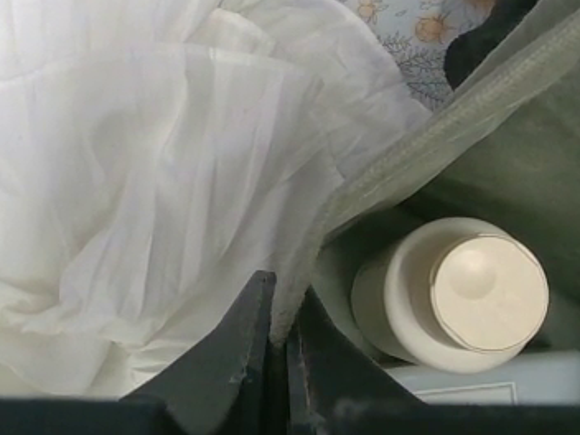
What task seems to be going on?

The gripper seems to be handling the edge of a fabric bin or bag.

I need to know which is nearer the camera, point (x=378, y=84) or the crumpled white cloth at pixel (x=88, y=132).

the crumpled white cloth at pixel (x=88, y=132)

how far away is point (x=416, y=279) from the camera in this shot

about 26.1cm

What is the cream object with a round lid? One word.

Bottle

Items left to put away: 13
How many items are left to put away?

There are 13 items left to put away.

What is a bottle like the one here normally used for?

Holding liquids or other contents

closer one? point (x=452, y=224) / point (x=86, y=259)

point (x=452, y=224)

